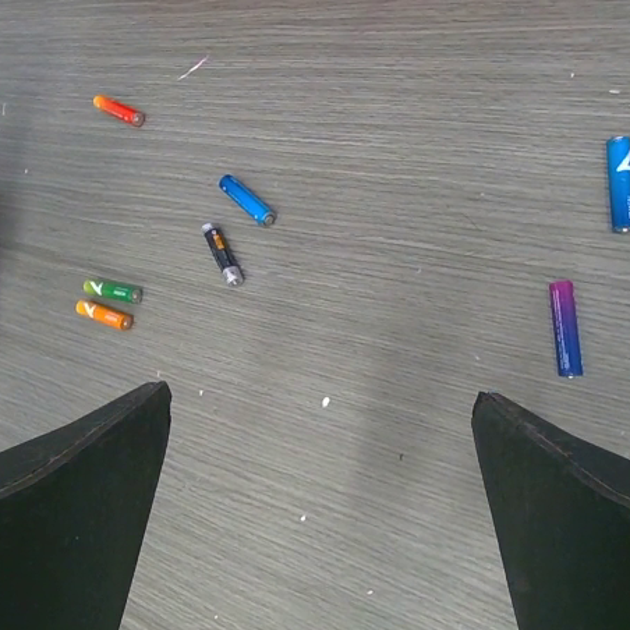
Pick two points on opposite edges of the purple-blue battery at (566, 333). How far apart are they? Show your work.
Real span ≈ 4.2 cm
Edge pixels: (560, 282), (571, 376)
Span in pixels = √((571 - 560)² + (376 - 282)²) = 95 px
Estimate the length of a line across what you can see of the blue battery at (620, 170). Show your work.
Real span ≈ 4.3 cm
Edge pixels: (618, 136), (625, 231)
Span in pixels = √((625 - 618)² + (231 - 136)²) = 95 px
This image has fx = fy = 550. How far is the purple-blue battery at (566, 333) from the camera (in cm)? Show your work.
Depth = focal length · real span / span in pixels = 550 · 4.2 / 95 = 24.3 cm
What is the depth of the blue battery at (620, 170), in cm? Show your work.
Depth = focal length · real span / span in pixels = 550 · 4.3 / 95 = 24.9 cm
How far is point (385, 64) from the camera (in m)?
0.301
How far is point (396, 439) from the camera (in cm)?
27.1
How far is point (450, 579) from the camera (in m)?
0.252
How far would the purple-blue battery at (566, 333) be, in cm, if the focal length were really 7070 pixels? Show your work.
Depth = focal length · real span / span in pixels = 7070 · 4.2 / 95 = 312.6 cm
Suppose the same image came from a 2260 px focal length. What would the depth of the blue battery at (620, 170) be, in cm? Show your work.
Depth = focal length · real span / span in pixels = 2260 · 4.3 / 95 = 102.3 cm
